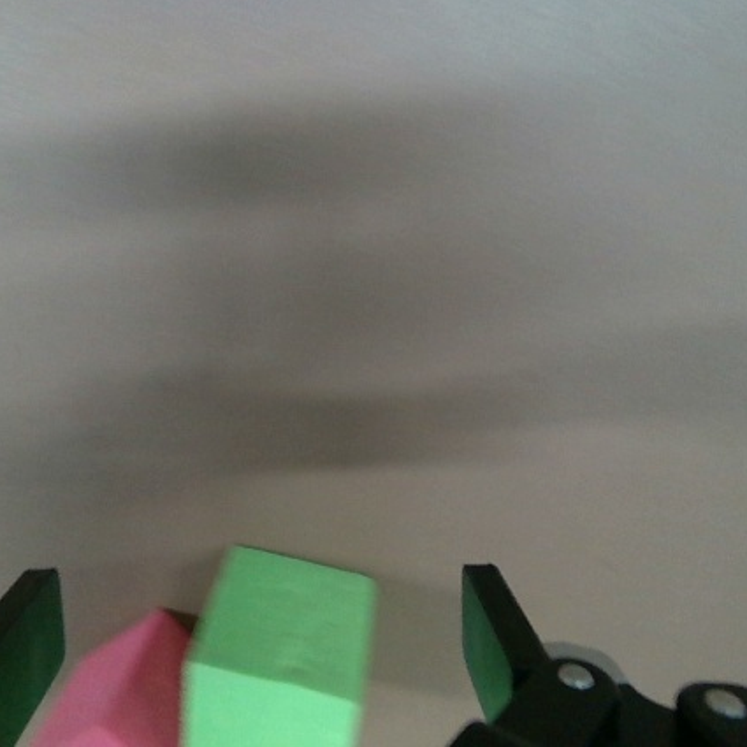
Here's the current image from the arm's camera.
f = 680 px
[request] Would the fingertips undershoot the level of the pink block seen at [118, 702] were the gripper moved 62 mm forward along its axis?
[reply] yes
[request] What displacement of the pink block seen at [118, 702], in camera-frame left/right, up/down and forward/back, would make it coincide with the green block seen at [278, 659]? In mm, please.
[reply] 64 mm right / 30 mm up / 26 mm back
